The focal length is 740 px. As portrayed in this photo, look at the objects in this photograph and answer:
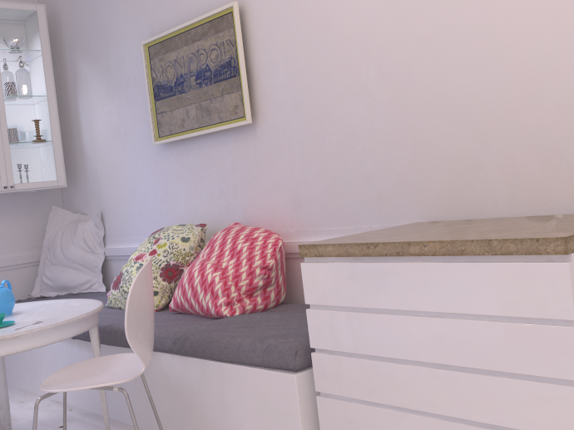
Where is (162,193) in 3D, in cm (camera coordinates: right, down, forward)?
(-77, -14, 463)

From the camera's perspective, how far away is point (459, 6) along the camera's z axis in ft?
9.16

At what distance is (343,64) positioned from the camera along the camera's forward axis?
3306 millimetres

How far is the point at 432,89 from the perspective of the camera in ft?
9.65

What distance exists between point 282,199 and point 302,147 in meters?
0.31

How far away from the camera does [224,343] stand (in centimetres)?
295

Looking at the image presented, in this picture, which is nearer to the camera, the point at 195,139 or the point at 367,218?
the point at 367,218

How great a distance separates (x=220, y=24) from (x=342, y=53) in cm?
87

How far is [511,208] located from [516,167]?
0.16 meters

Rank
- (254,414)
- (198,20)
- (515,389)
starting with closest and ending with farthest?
(515,389) → (254,414) → (198,20)

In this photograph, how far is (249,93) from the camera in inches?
152

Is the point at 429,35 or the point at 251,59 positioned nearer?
the point at 429,35

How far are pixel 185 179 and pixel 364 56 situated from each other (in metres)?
1.61

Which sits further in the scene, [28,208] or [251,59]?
[28,208]

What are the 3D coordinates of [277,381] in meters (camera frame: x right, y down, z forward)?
(-0.03, 0.60, 2.71)

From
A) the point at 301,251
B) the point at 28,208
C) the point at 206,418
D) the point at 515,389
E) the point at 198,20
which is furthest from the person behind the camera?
the point at 28,208

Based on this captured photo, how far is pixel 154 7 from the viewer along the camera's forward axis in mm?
4466

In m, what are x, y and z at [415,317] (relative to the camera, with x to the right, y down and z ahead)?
(0.39, 0.31, 2.23)

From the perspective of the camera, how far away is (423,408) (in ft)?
7.37

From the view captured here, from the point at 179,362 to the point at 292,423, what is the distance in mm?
745

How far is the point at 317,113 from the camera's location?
3.48m

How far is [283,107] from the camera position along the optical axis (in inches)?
144

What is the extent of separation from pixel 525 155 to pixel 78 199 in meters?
3.77
